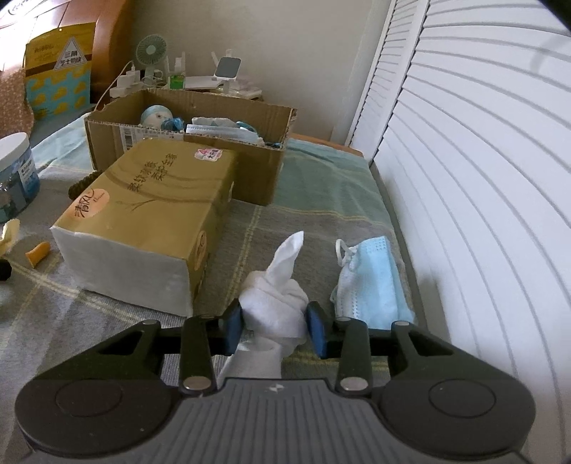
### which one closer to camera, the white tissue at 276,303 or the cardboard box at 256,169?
white tissue

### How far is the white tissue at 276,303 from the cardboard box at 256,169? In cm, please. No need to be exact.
15

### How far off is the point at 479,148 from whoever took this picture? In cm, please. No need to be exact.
17

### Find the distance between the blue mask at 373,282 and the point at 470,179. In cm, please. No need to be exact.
13

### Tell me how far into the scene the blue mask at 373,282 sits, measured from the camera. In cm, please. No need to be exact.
16

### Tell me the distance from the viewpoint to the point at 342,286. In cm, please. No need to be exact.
18

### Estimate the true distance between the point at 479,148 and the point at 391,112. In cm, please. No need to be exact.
27

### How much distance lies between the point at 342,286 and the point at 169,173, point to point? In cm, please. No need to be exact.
14

